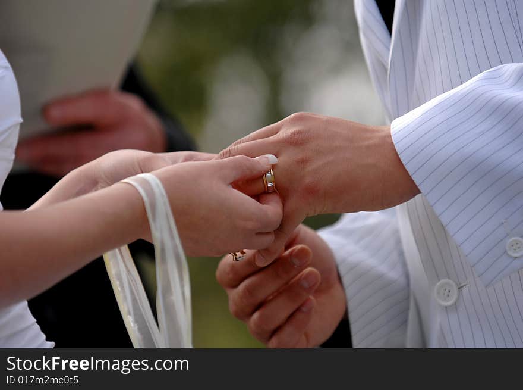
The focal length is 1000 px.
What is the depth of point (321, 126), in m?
0.952
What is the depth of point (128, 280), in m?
0.901
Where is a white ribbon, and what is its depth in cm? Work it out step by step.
Location: (165, 277)
Endpoints: (148, 173), (158, 347)
Size in the image = √((158 - 148)² + (347 - 173)²) = 174 px
Real size ≈ 14.5 cm
Distance = focal length × real size / size in the image = 1000 × 14.5 / 174 = 83.3 cm
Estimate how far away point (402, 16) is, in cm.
102.5
